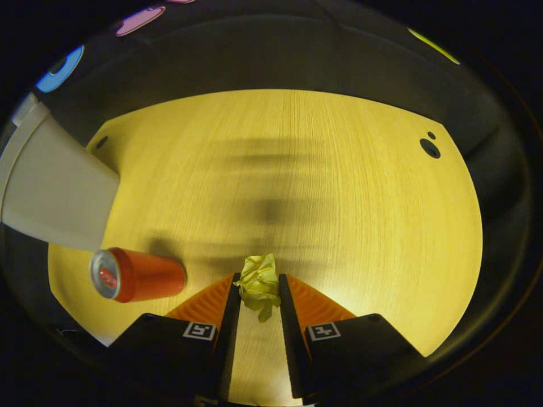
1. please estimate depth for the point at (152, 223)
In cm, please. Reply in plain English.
22.0 cm from the camera.
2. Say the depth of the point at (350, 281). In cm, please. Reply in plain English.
18.0 cm, roughly.
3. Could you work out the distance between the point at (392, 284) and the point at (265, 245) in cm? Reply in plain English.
Roughly 17.5 cm in a straight line.
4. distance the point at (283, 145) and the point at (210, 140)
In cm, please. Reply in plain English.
12.0 cm
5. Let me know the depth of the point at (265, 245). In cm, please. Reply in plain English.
20.4 cm.
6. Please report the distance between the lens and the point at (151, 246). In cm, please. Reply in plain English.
Estimated at 20.8 cm.
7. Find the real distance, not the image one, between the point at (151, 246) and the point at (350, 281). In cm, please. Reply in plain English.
Around 26.4 cm.
